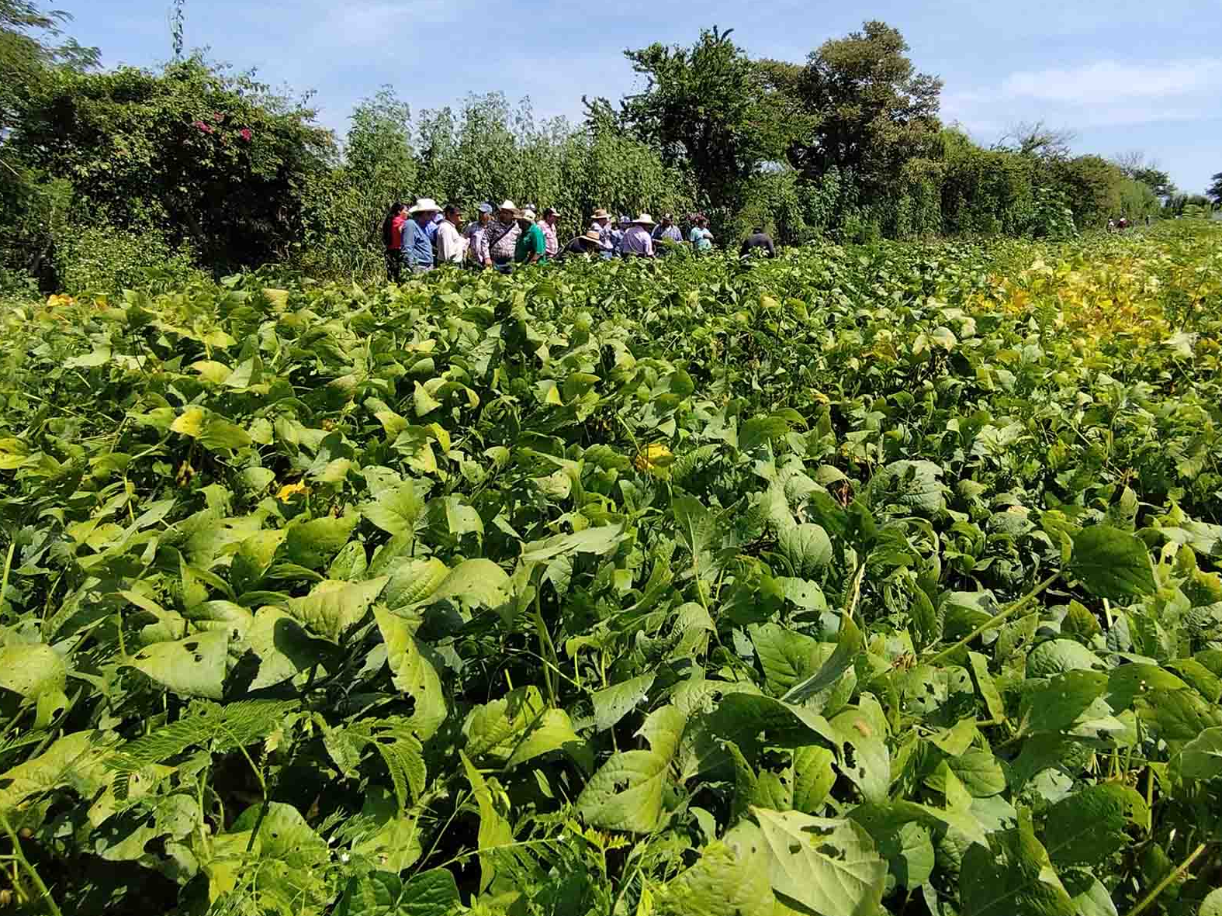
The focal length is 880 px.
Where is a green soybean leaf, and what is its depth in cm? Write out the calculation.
Position in the image: (822, 862)
Edges: (749, 811), (879, 898)
Apparent size = √((879 - 749)² + (898 - 811)²) = 156 px
True size ≈ 10.6 cm
Distance = focal length · true size / apparent size = 880 · 10.6 / 156 = 59.8 cm
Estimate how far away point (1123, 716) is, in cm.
65.3
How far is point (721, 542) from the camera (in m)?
0.709
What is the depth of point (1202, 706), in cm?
63.9
